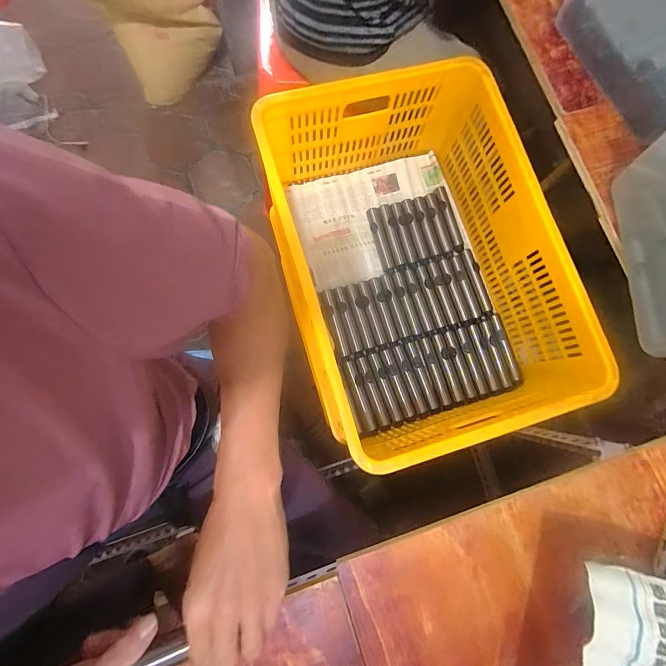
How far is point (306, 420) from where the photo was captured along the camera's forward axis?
1021mm

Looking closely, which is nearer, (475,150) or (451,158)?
(475,150)

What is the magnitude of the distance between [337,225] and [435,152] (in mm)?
286

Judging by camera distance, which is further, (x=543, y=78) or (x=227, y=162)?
(x=227, y=162)

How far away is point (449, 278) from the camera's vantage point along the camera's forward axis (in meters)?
0.726

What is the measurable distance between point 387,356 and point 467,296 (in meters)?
0.214

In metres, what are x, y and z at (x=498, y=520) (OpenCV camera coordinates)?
(0.196, 0.223, 0.410)

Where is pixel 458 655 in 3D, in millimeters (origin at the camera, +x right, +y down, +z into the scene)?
(140, 360, 385)

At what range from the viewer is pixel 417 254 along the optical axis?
29.09 inches

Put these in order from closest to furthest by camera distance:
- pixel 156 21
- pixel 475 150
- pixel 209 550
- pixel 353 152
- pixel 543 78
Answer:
pixel 209 550 < pixel 543 78 < pixel 475 150 < pixel 353 152 < pixel 156 21

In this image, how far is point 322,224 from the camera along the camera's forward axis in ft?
2.473

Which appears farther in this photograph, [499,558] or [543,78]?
[543,78]

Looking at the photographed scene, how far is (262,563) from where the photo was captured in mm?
288

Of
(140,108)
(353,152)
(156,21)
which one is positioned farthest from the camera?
(140,108)

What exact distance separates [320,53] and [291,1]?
8.3 centimetres

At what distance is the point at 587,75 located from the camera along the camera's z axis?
0.529m

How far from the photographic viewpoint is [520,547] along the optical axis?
40.5 centimetres

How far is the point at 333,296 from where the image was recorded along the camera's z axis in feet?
2.326

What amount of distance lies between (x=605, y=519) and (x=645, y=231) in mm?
362

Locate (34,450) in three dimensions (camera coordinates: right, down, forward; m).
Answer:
(-0.171, 0.067, 0.198)

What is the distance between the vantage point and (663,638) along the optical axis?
0.304 m

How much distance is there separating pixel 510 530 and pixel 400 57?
795mm

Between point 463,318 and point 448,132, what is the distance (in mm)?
395
